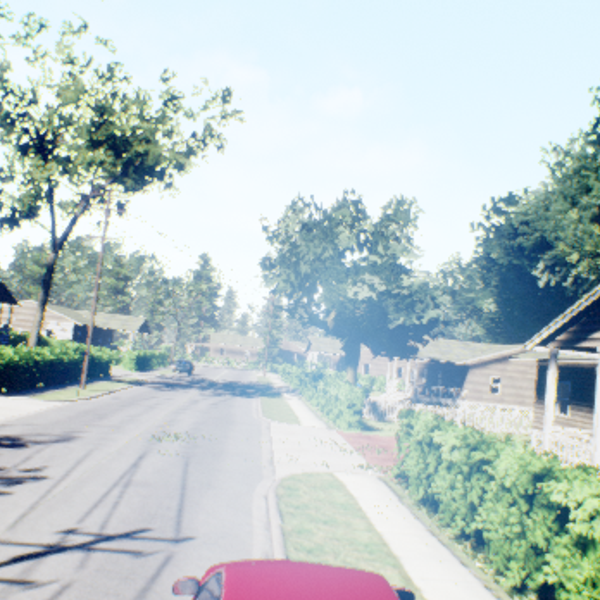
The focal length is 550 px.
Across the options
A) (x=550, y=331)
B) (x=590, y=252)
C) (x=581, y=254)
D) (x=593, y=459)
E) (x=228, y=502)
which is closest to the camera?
(x=228, y=502)

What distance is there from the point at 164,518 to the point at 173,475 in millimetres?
3545

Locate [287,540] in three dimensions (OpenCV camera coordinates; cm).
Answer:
(-21, 426, 956)

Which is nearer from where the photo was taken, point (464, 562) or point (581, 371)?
point (464, 562)

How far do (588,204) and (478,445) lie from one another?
54872mm

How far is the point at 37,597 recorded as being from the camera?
6.85m

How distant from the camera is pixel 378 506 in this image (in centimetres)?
1255

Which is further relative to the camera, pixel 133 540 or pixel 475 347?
pixel 475 347

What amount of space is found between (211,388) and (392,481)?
103 ft

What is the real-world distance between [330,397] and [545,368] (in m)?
11.2

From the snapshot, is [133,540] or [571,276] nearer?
[133,540]

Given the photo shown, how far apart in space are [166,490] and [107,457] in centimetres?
354

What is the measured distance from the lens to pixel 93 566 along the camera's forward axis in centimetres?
794

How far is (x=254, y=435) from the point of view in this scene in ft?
72.2

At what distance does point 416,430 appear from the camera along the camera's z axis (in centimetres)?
1398

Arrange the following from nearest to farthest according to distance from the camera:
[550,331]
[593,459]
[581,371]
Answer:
[593,459] < [550,331] < [581,371]

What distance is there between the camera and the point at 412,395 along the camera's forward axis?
1930 inches

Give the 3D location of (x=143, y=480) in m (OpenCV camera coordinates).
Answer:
(-3.70, 4.36, 13.18)

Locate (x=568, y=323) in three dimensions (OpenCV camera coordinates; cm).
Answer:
(780, 73, 1571)

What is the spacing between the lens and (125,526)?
9761 millimetres

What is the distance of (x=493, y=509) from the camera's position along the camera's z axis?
9.20m

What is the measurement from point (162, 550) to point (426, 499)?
7182 millimetres

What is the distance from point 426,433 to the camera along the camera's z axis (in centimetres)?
1324
